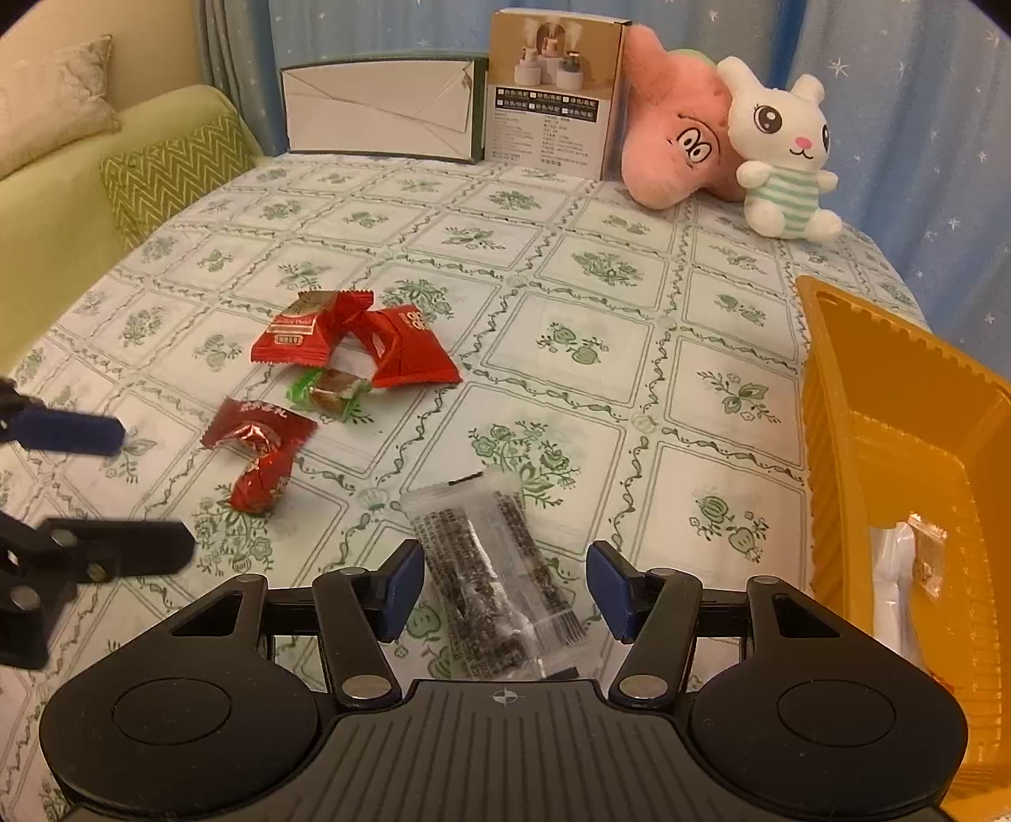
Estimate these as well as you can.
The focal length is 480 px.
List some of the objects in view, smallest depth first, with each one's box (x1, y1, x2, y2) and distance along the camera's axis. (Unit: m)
- clear plastic snack packet: [401, 470, 586, 680], 0.144 m
- white plastic packet: [869, 522, 923, 668], 0.150 m
- red candy wrapper: [201, 398, 317, 514], 0.199 m
- green wrapped candy: [287, 368, 372, 422], 0.214 m
- red candy wrapper: [251, 291, 373, 367], 0.223 m
- red candy wrapper: [350, 304, 461, 388], 0.227 m
- white bunny plush toy: [717, 56, 842, 242], 0.308 m
- pink starfish plush toy: [622, 25, 744, 209], 0.368 m
- brown cardboard box: [485, 8, 629, 180], 0.387 m
- white box: [281, 52, 487, 163], 0.408 m
- green patterned cushion: [100, 113, 253, 248], 0.768 m

